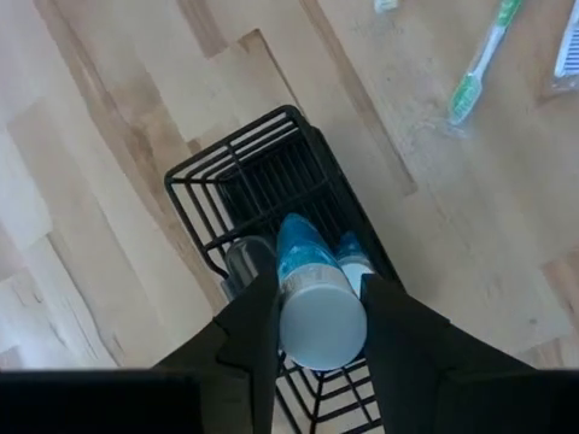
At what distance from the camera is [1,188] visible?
0.33 metres

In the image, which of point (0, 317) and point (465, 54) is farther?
point (0, 317)

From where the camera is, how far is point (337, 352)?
0.315 ft

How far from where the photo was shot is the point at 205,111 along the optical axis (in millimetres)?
291

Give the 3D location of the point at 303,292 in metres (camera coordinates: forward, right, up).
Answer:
(0.095, 0.003, -0.018)

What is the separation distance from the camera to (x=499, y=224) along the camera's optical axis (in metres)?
0.26

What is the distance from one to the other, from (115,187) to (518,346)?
31.9 centimetres

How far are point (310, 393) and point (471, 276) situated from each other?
0.475 feet

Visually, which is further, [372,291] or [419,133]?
[419,133]

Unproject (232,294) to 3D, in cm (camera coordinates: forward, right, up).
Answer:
(19.6, -2.9, -3.9)

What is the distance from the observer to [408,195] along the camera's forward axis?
27.0 centimetres

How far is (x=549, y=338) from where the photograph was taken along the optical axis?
0.26 metres

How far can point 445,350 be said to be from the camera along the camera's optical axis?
6.4cm

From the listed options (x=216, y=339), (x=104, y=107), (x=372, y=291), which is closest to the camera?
(x=216, y=339)

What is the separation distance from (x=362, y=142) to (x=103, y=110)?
20.4 cm

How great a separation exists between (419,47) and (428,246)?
0.13 meters

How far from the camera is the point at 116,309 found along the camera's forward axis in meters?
0.32

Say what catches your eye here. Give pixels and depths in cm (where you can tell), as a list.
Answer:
- black caddy (255, 192)
- blue tube (309, 289): 9.5 cm
